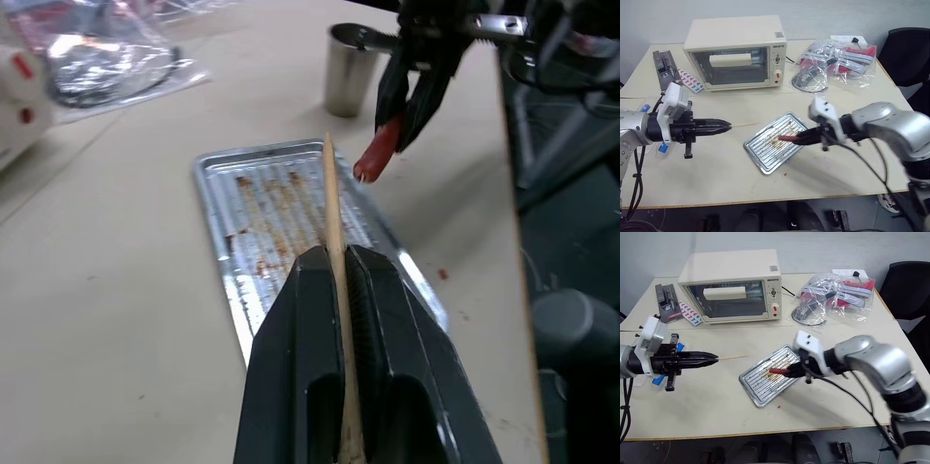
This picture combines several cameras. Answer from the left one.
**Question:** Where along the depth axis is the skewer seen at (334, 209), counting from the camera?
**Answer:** About 120 mm from the camera.

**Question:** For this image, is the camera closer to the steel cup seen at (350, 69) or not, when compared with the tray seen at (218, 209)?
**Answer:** nope

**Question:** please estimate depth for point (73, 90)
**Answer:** Point (73, 90) sits about 391 mm away.

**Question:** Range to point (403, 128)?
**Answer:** I'd estimate 286 mm.

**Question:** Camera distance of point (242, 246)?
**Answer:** Around 282 mm.

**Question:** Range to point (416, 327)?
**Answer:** About 66 mm.

